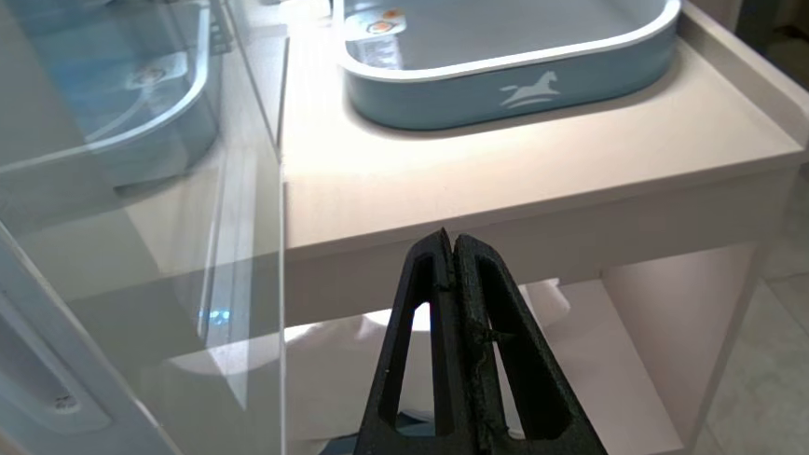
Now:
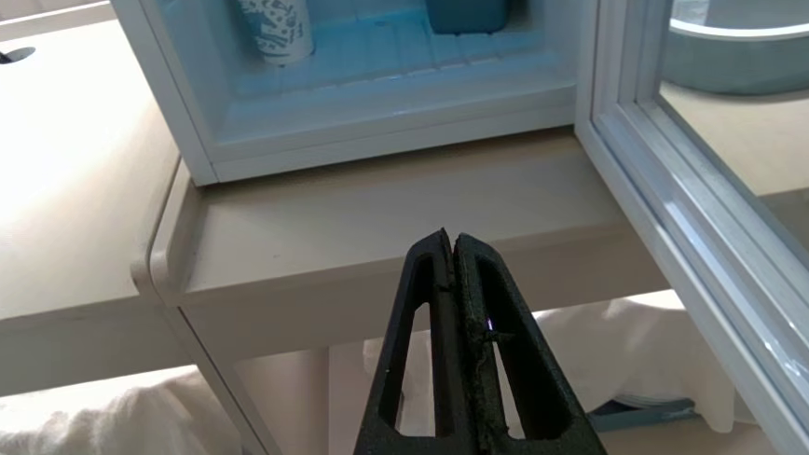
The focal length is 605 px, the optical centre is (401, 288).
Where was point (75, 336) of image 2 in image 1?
out of view
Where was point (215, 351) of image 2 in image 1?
out of view
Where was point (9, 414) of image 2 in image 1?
out of view
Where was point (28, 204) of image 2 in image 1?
out of view
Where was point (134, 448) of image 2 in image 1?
out of view
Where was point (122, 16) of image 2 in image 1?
out of view
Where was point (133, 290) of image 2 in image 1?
out of view
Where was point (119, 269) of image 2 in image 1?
out of view
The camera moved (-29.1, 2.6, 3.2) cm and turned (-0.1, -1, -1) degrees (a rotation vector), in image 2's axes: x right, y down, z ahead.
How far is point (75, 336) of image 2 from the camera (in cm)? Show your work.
Match in image 1: out of view, so can't triangulate
Depth ≈ 50.5 cm
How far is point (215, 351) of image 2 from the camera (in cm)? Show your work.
Match in image 1: out of view, so can't triangulate
Depth ≈ 55.1 cm
